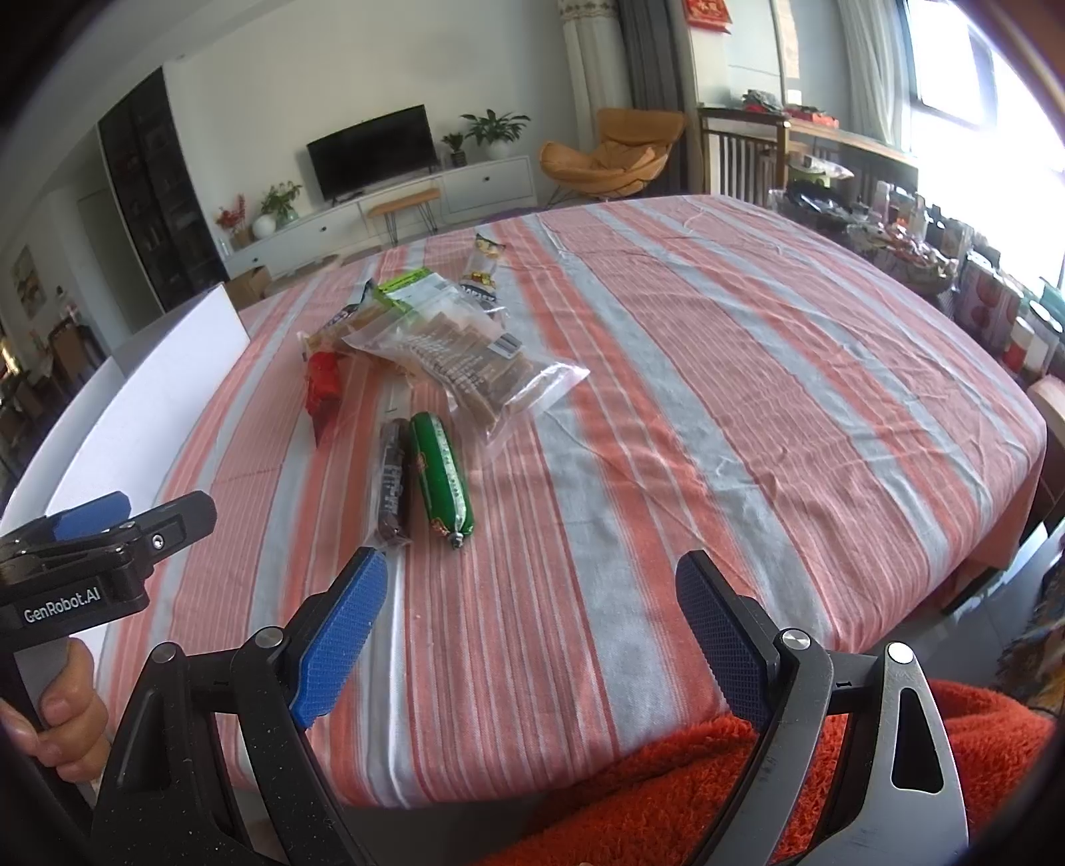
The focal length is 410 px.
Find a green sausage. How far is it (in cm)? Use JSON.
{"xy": [445, 494], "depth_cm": 20.5}
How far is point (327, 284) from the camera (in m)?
0.581
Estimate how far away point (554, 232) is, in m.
0.545
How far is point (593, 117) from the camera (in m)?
2.121
